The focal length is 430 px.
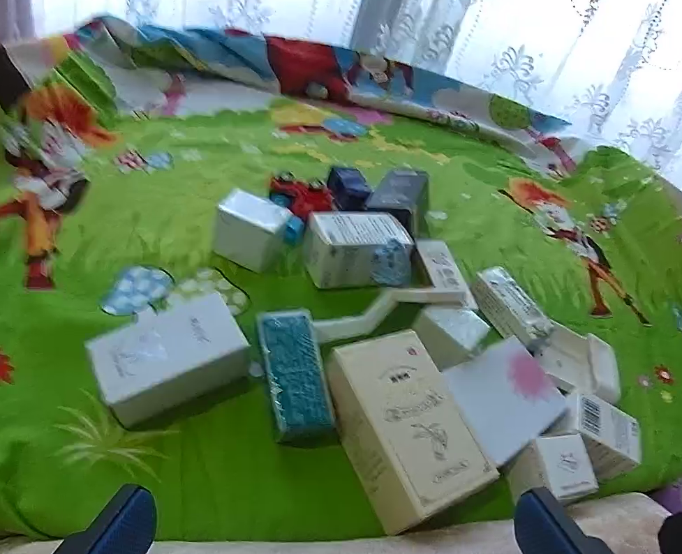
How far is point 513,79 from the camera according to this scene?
0.690 m

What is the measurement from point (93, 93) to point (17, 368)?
0.359m

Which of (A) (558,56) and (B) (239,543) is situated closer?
(B) (239,543)

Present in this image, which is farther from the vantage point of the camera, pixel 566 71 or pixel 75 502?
pixel 566 71

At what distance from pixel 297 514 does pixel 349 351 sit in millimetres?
92

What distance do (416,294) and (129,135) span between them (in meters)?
0.365

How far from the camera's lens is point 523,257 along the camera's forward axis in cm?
42.5

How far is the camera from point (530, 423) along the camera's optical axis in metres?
0.237

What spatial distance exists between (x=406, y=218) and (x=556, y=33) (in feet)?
2.050

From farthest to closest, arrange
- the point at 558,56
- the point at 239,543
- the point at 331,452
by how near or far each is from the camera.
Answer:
the point at 558,56, the point at 331,452, the point at 239,543

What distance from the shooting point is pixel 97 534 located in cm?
7.2

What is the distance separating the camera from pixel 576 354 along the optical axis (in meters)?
0.335

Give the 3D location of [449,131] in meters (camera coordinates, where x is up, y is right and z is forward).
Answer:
(0.227, 0.162, 0.619)

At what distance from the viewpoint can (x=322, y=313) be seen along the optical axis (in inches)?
11.88

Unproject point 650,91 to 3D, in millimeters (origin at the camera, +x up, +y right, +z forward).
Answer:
(458, 675, 716)

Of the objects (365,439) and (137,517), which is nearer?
(137,517)

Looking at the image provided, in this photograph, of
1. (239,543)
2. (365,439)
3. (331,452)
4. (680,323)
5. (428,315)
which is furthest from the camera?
(680,323)

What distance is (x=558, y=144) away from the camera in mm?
636

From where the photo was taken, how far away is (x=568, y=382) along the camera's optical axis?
0.972ft

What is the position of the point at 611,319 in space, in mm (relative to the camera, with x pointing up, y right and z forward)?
(-33, 292, 400)

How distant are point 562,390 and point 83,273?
378 millimetres

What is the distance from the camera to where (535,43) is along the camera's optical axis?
65.6cm

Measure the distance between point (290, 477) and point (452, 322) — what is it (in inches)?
5.38
